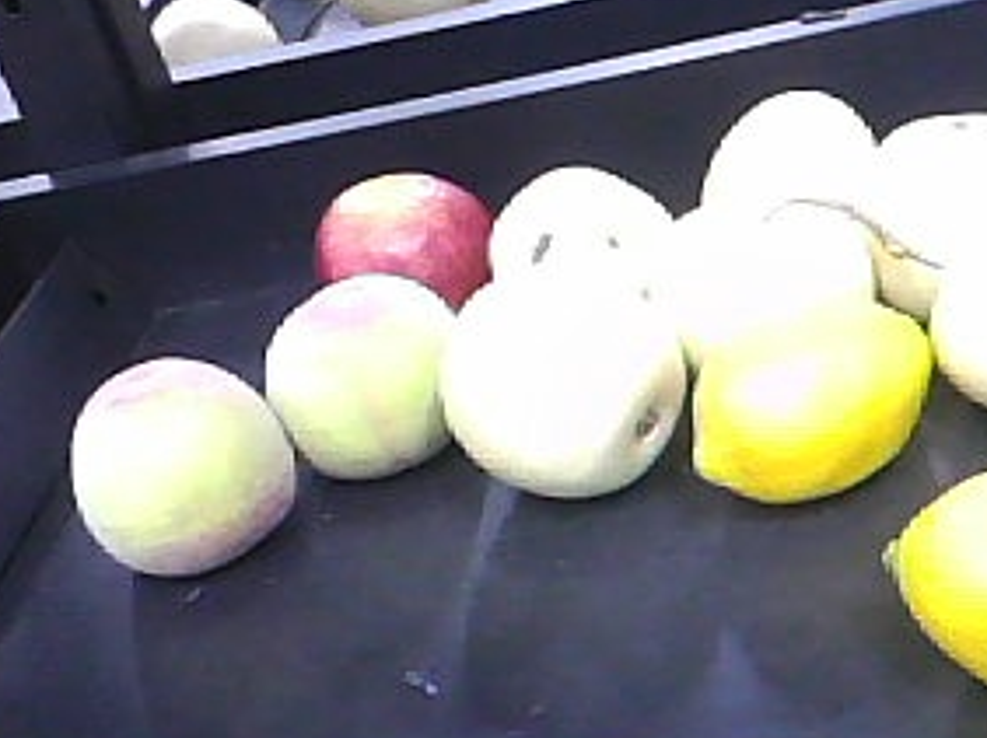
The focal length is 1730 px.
Check which of the blushed apple seen at [183, 463] and the red-and-yellow apple seen at [418, 225] is farther from the camera. Answer: the red-and-yellow apple
how wide the blushed apple seen at [183, 463] is in millimetres? Answer: ~73 millimetres
